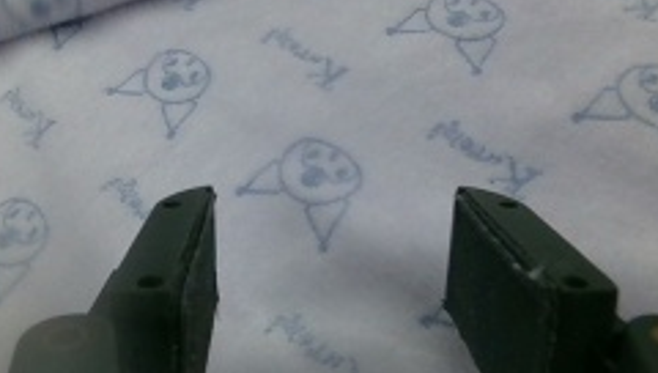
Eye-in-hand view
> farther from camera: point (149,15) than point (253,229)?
Yes
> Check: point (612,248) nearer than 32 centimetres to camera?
Yes
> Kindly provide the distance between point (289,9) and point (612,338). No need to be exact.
About 15 centimetres
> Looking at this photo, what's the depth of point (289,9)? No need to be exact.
About 19 centimetres
